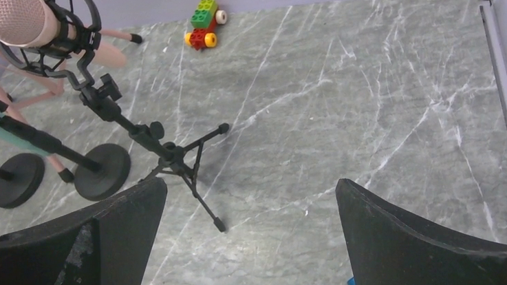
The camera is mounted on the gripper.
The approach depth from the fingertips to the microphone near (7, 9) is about 14.0 centimetres.
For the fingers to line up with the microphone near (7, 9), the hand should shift 18.6 centimetres to the left.
